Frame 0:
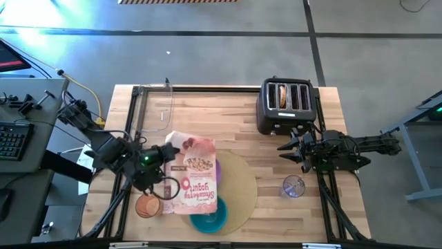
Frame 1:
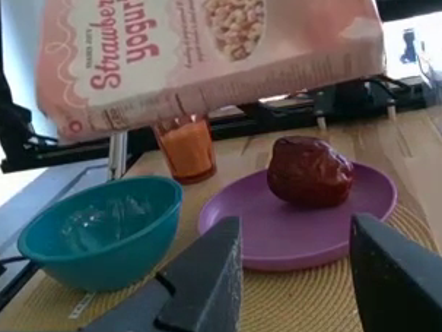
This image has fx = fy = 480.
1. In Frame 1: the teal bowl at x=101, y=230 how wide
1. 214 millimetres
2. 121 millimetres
2
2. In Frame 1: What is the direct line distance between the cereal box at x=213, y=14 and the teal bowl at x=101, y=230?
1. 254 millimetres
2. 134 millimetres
1
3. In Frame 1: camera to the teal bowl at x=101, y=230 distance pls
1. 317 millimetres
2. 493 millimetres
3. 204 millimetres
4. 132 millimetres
2
